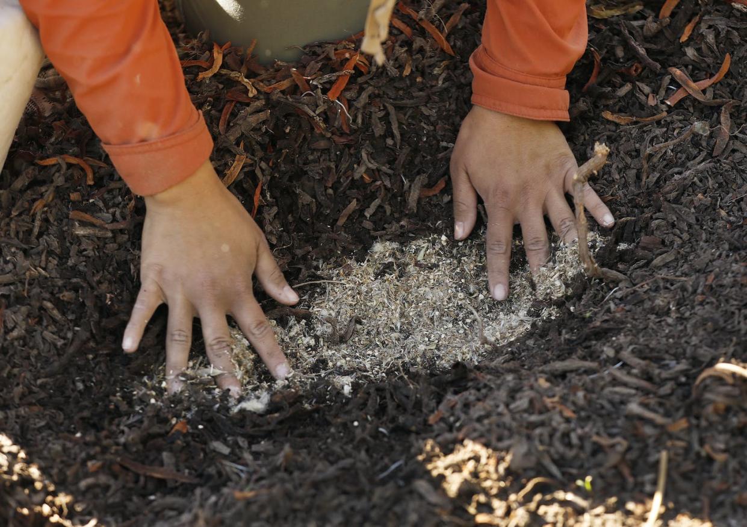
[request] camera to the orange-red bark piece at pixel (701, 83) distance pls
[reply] About 96.2 centimeters.
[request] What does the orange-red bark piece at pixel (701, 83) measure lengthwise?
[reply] About 6.8 centimeters.
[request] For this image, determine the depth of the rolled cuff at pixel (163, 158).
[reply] About 84.0 centimeters.
